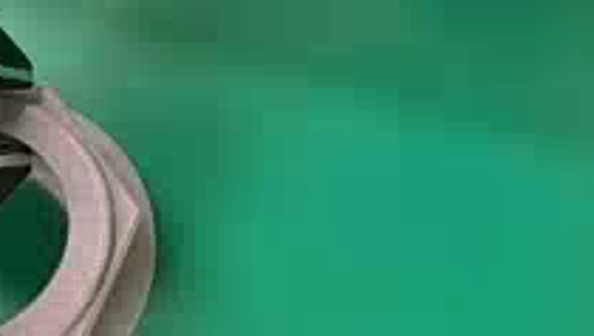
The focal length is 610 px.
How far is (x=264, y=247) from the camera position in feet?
0.807

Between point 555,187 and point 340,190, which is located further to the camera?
point 555,187

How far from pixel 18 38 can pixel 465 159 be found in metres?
0.188

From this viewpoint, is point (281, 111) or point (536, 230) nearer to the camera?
point (281, 111)

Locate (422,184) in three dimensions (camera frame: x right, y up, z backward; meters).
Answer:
(0.053, -0.007, -0.262)

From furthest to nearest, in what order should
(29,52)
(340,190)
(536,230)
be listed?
(536,230) > (340,190) > (29,52)

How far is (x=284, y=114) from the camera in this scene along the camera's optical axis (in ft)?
0.813

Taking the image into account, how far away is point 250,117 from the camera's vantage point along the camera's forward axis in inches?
9.62

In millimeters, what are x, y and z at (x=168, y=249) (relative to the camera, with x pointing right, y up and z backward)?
(-50, -31, -237)

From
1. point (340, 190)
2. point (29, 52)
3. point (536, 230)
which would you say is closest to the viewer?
point (29, 52)

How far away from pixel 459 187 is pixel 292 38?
0.315ft

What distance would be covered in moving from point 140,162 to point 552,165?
0.180 meters

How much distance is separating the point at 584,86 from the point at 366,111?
4.20 inches

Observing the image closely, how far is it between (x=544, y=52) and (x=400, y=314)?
13.4cm

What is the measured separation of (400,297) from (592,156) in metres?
0.112

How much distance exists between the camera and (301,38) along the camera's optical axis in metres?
0.249

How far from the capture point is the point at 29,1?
22.5 cm

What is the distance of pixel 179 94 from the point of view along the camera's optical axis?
238mm

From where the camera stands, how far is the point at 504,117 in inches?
10.69

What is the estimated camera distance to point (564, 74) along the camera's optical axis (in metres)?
0.279

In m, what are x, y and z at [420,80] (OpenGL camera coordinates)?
(0.052, 0.038, -0.262)

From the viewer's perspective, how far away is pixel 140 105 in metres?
0.234
